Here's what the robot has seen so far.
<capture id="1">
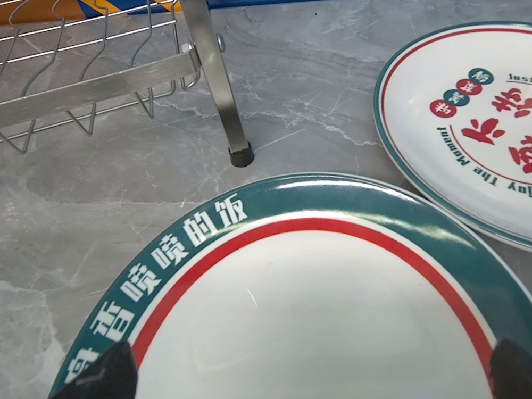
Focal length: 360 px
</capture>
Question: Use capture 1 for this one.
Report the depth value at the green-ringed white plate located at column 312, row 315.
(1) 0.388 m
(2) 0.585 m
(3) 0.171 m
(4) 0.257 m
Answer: 3

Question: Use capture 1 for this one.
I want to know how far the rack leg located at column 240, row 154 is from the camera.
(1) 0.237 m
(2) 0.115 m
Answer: 1

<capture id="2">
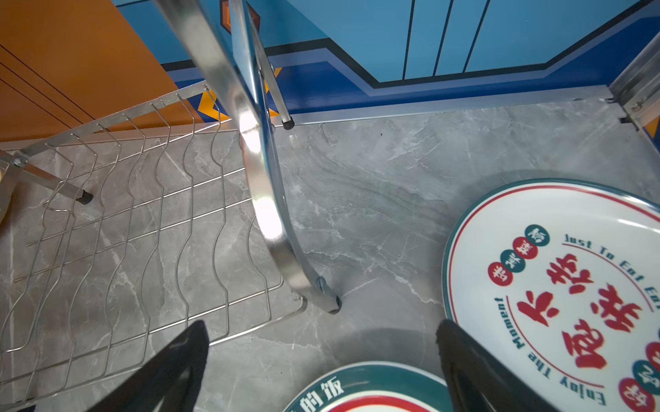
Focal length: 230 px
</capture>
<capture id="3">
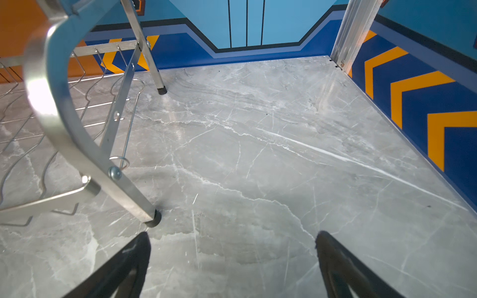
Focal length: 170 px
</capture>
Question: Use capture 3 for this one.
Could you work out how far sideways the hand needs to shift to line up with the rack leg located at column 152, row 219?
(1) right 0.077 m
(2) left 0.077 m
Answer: 2

